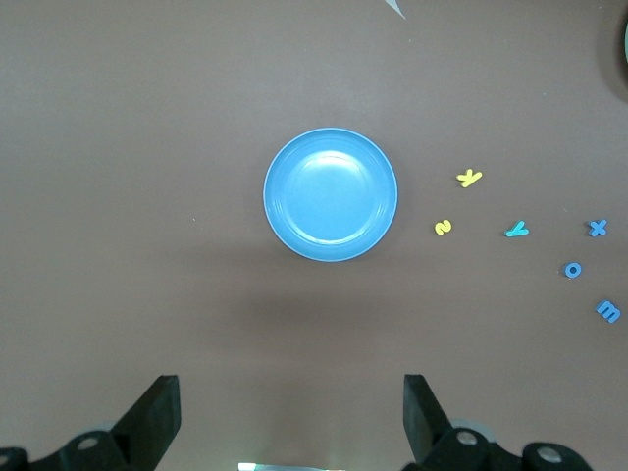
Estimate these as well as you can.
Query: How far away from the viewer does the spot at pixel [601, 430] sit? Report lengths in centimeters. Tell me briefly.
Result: Somewhere near 66.3cm.
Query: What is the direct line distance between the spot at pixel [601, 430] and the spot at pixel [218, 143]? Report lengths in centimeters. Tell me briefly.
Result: Best guess: 81.1cm.
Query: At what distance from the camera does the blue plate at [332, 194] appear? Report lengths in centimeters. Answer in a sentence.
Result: I'd say 57.8cm.
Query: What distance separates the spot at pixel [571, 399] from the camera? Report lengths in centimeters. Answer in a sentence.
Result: The spot at pixel [571, 399] sits about 65.2cm away.
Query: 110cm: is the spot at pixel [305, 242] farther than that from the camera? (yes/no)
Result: no
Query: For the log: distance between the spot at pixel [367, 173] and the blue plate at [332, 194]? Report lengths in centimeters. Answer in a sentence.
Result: It's about 6.2cm.
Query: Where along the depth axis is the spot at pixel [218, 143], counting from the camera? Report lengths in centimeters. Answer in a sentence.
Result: I'd say 57.1cm.
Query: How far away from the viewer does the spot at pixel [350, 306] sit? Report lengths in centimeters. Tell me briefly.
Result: Roughly 62.0cm from the viewpoint.
